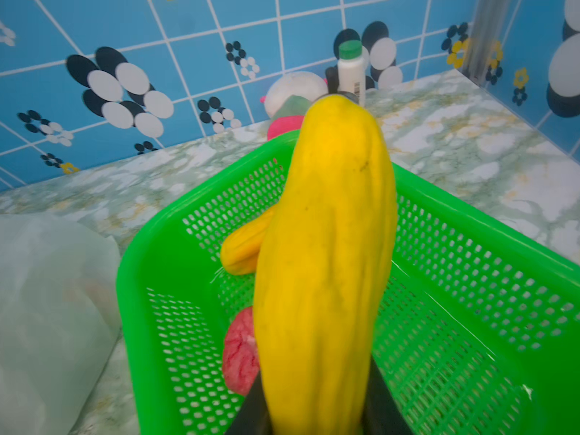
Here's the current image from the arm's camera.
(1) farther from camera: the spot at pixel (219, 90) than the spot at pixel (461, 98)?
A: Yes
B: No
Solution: A
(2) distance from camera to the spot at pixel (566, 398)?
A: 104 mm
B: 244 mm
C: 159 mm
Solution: C
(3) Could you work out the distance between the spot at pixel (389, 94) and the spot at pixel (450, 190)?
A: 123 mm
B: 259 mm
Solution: B
